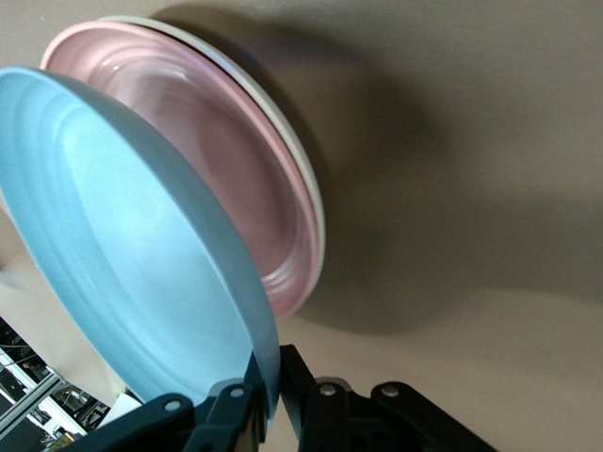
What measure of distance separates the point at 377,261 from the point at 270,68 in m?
0.122

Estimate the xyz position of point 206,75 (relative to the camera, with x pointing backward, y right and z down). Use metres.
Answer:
(-0.166, -0.044, -0.069)

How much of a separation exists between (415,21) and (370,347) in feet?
0.700

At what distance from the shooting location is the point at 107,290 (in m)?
0.230

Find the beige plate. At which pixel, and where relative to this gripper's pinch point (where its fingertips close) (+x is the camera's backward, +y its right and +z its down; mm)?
(283, 122), offset (2, 2, -106)

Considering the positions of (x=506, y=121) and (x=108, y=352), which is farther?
(x=108, y=352)

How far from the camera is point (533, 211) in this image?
0.160 metres

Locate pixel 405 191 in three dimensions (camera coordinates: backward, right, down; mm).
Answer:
(-182, 51, -18)

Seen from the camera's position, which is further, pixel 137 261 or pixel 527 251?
pixel 137 261

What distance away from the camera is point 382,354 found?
269mm

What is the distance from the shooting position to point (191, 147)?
0.680 feet

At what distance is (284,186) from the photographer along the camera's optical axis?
7.35 inches

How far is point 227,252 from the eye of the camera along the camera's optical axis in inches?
4.57

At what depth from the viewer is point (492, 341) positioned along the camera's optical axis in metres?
0.212

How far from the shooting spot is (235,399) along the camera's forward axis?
4.43 inches

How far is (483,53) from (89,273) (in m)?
0.241

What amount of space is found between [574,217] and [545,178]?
0.071 feet

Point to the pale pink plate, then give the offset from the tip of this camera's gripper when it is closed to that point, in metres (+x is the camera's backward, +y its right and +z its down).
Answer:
(218, 160), offset (-0.040, -0.037, -0.097)

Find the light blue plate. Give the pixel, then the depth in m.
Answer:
(122, 235), 0.200 m

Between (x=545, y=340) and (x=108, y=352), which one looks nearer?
(x=545, y=340)
